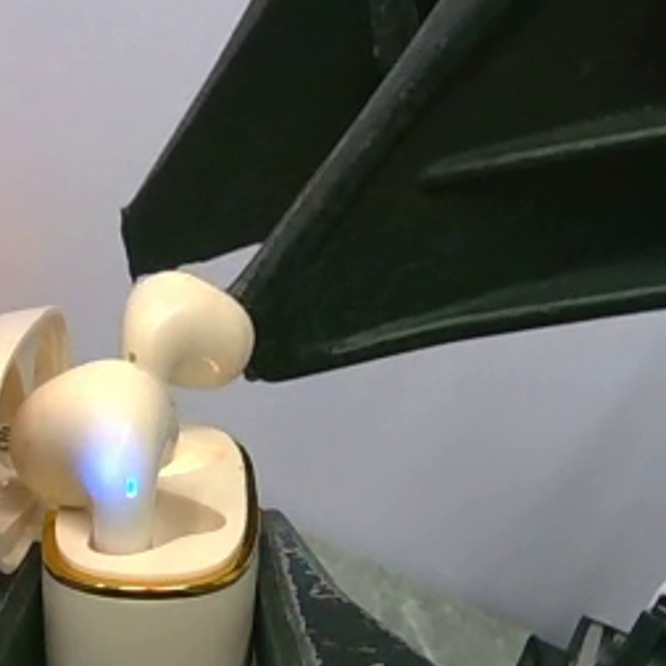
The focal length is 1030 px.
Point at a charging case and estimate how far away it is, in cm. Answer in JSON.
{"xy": [148, 630], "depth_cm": 9.9}
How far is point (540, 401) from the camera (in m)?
0.761
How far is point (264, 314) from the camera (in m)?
0.144
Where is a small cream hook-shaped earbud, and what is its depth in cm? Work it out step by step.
Position in the image: (190, 335)
Edge pixels: (127, 308), (249, 357)
Size in pixels = sqrt((249 - 127)^2 + (357 - 308)^2) = 131 px
Real size: about 1.8 cm
Distance = focal length * real size / size in pixels = 1030 * 1.8 / 131 = 14.2 cm
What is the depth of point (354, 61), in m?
0.228
